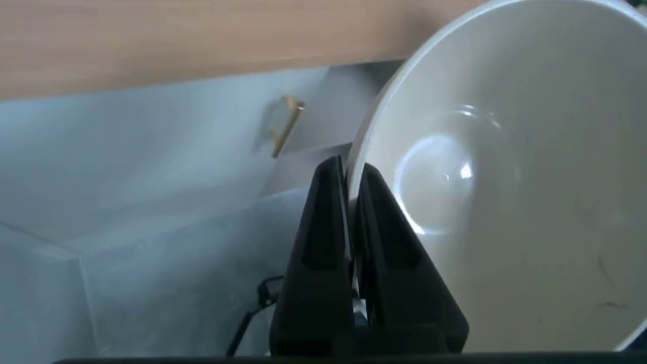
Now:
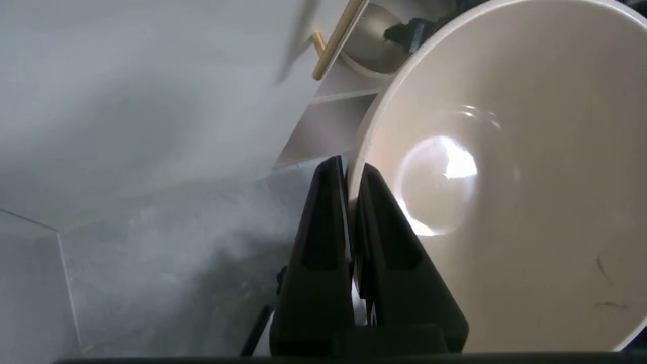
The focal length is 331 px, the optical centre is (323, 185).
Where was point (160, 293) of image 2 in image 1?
[162, 304]
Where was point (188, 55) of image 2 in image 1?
[188, 152]
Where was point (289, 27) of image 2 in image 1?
[253, 132]
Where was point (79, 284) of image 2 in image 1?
[96, 297]
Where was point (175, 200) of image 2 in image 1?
[175, 226]
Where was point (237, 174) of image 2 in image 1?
[226, 206]
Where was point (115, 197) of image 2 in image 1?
[129, 228]
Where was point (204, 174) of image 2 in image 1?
[200, 208]
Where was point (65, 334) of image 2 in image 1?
[85, 337]
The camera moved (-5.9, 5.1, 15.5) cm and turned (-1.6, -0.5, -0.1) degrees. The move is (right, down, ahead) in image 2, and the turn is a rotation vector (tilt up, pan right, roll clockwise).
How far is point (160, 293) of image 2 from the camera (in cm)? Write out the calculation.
Same point in image 1: (162, 304)
Lens distortion: small
Without the rotation = (162, 304) rotated by (1.6, 0.5, 0.1) degrees = (167, 293)
Disparity in x = 167 - 160 = 7 px, too small to triangulate
Estimated depth ≈ 70.9 cm
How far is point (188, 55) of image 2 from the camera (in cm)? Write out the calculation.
Same point in image 1: (188, 152)
Lens distortion: small
Without the rotation = (188, 152) rotated by (1.6, 0.5, 0.1) degrees = (191, 143)
Disparity in y = 143 - 55 = 88 px
Pixels from centre = 143 - 185 = -42 px
Depth = (focal length · move down - pixels from centre · move ahead) / disparity = (331 · 5.1 - (-42) · 15.5) / 88 = (1688.1 - (-651)) / 88 = 2339.1 / 88 = 26.6 cm
